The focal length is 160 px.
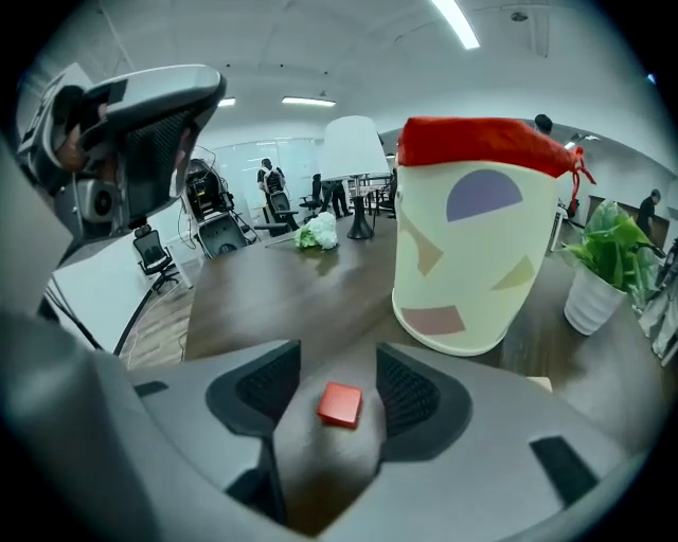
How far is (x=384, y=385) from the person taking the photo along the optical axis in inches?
3.24

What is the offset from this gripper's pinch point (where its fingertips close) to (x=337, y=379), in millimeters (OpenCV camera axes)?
(6, 68, 42)

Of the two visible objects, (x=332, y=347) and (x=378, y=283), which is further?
(x=378, y=283)

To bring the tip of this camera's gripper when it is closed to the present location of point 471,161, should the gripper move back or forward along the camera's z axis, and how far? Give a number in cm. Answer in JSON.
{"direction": "back", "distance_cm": 3.2}

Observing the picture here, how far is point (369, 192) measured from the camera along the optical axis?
12.123 feet

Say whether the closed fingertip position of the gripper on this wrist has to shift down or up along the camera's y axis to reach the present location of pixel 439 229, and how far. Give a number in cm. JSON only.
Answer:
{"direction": "up", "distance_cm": 8.3}

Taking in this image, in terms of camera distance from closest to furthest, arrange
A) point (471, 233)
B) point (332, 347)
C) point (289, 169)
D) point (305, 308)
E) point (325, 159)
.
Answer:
1. point (471, 233)
2. point (332, 347)
3. point (305, 308)
4. point (325, 159)
5. point (289, 169)

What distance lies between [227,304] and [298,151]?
194.37 inches

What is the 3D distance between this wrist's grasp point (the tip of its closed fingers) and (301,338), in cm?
11.4

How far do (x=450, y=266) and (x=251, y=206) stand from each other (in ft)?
14.914

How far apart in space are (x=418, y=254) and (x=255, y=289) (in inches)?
12.47

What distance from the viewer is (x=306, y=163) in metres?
4.072

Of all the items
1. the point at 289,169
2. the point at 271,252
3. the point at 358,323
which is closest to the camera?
the point at 358,323

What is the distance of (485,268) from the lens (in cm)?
9.7

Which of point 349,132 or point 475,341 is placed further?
point 349,132

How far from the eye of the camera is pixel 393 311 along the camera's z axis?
0.745 ft

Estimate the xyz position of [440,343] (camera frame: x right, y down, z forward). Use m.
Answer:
(0.115, 0.087, 0.152)

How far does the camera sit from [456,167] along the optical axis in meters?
0.084

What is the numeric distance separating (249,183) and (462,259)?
4636mm

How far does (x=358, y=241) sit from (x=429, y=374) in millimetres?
468

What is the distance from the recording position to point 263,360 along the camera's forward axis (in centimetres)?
6.4

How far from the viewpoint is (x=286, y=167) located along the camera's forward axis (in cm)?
384.8

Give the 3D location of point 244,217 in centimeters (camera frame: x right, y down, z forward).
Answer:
(-241.2, -125.6, 367.1)

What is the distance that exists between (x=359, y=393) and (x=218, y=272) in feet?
1.628

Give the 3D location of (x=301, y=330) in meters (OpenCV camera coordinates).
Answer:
(-0.052, 0.092, 0.214)

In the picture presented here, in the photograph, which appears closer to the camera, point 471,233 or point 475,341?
point 471,233

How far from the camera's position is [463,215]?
9.5cm
